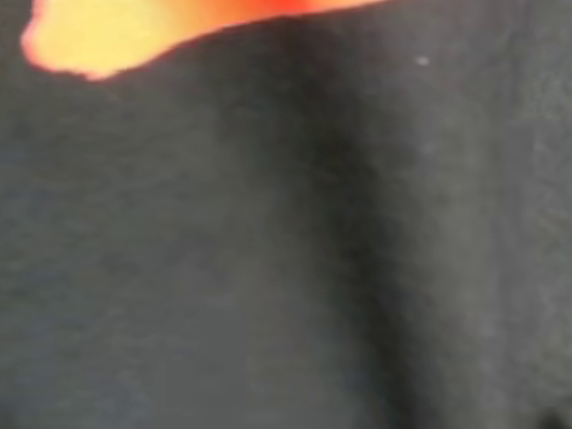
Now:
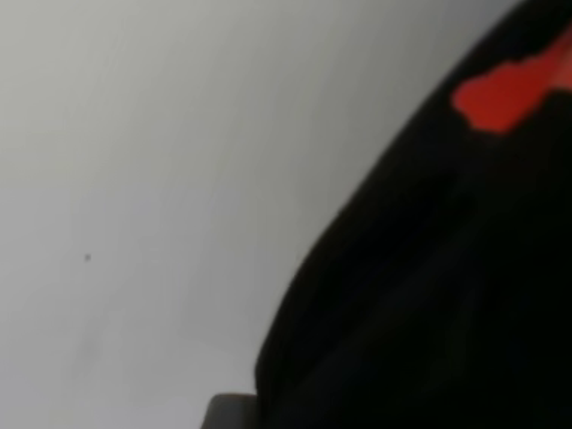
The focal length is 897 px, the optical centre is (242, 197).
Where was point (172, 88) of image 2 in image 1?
out of view
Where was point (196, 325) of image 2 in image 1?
out of view
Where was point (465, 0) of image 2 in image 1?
out of view
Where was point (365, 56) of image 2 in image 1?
out of view
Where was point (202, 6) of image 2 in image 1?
out of view
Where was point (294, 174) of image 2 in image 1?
out of view
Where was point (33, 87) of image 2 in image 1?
out of view
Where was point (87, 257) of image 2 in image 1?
out of view
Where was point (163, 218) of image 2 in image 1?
out of view
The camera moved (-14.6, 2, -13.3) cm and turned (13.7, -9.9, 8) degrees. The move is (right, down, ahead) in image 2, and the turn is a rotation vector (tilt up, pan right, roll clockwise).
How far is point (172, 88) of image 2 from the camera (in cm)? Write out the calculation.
In image 1: out of view, so can't triangulate
Depth by eye ≈ 25.6 cm
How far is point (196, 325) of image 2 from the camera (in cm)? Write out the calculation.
In image 1: out of view, so can't triangulate
Depth by eye ≈ 26.4 cm
